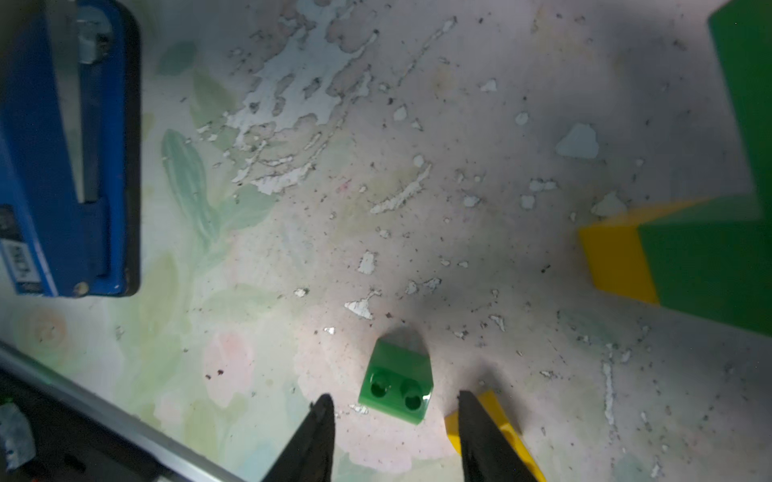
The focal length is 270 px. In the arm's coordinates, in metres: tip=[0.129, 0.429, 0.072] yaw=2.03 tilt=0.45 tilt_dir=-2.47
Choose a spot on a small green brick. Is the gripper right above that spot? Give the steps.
Small green brick: at (396, 385)
Where the gripper would land: (399, 361)
Gap right in the image ≈ -0.001 m
Gap up in the image ≈ -0.009 m
Image right, in the arm's axes = (cos(yaw), sin(yaw)) = (cos(2.03), sin(2.03)) = (-0.443, 0.896)
Image up, in the arm's axes = (-sin(yaw), cos(yaw)) = (-0.896, -0.443)
Move = gap right · image right + gap up · image up = -0.001 · (-0.443, 0.896) + (-0.009) · (-0.896, -0.443) = (0.009, 0.003) m
Goal = tip + move = (0.129, 0.429) + (0.009, 0.003) = (0.138, 0.432) m
Length of the move = √(0.009² + 0.003²) = 0.009 m
Lined up (within 0.02 m)? 0.009 < 0.02, so yes
